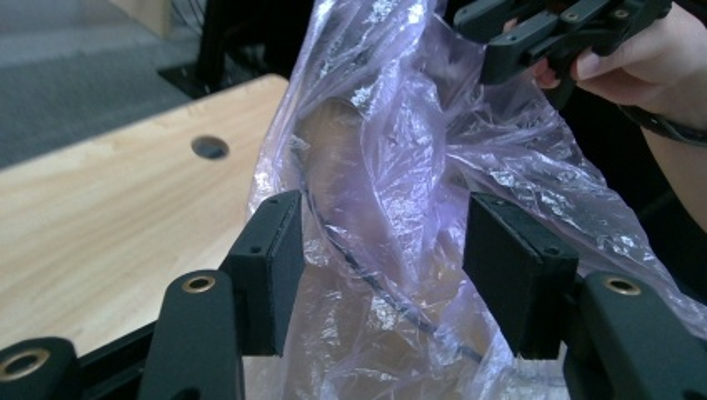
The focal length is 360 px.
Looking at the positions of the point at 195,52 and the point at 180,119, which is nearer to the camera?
the point at 180,119

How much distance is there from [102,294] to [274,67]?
56.23 inches

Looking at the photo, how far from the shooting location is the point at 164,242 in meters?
0.375

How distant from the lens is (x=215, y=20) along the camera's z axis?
145.4 cm

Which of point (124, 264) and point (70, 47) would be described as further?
point (70, 47)

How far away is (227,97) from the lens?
0.580 meters

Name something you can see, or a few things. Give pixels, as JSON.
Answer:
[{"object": "bag", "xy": [401, 167]}]

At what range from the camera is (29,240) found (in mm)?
326

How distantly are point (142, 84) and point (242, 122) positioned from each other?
1.227 metres

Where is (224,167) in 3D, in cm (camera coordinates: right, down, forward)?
(-17.0, -4.3, 47.7)

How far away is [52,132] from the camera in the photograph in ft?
3.851

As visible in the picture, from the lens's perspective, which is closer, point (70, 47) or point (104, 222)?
point (104, 222)

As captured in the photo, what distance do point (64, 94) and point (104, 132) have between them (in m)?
0.233

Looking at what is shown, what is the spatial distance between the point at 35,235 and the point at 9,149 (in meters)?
1.065

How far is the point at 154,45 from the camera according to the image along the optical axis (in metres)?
1.690

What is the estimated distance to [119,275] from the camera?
0.336 meters

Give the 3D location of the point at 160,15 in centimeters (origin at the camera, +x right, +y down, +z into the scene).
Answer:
(-92.5, -88.8, 172.5)

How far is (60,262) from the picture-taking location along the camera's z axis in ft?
1.063
